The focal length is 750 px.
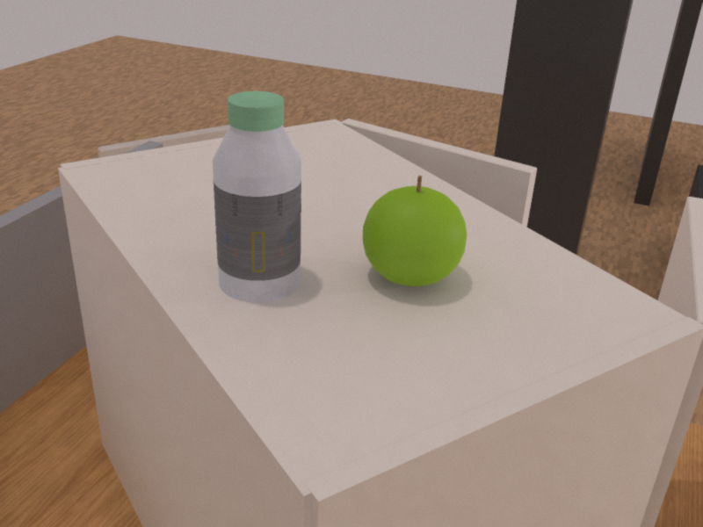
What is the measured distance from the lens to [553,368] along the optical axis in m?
0.394

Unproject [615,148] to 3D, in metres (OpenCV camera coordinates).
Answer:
(1.498, -0.650, 4.238)

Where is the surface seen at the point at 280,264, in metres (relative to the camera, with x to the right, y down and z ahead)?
(-0.041, 0.001, 0.431)

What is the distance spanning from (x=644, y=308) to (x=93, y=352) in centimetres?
46.0

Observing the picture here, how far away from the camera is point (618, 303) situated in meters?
0.454

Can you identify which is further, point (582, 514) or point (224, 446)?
point (582, 514)

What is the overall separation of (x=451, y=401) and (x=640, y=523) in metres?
0.237

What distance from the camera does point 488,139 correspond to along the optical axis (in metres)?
4.289

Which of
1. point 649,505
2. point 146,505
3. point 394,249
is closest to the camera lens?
point 394,249

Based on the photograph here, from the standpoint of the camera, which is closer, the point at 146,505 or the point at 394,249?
the point at 394,249

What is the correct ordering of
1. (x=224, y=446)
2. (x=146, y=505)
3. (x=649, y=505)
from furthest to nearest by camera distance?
(x=146, y=505) > (x=649, y=505) > (x=224, y=446)

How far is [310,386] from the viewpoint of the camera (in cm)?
37.2

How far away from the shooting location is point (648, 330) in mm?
429

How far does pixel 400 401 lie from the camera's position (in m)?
0.365

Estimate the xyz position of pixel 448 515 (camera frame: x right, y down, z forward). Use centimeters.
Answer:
(4.8, 12.4, 36.9)

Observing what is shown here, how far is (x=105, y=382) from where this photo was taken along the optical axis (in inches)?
25.51

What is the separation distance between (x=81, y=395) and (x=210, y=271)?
0.419m

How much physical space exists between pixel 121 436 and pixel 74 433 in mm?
144

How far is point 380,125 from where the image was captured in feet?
14.512

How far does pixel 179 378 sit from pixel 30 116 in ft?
14.231

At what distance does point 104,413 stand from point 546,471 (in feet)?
1.444

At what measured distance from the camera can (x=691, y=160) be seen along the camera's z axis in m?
4.129
